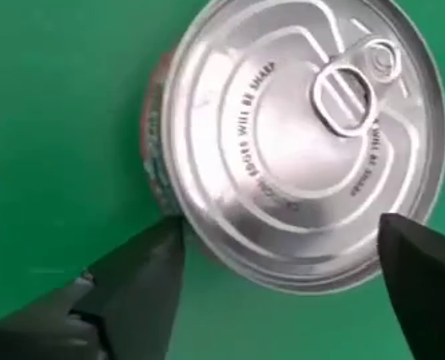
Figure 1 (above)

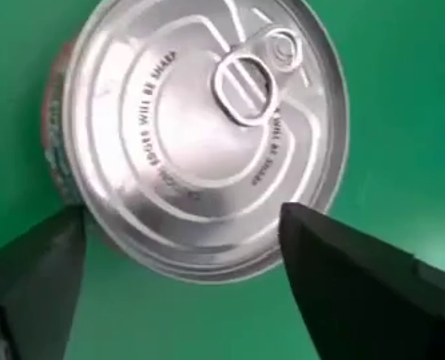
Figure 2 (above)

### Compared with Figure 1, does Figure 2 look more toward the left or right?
right

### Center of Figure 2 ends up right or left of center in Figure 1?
right

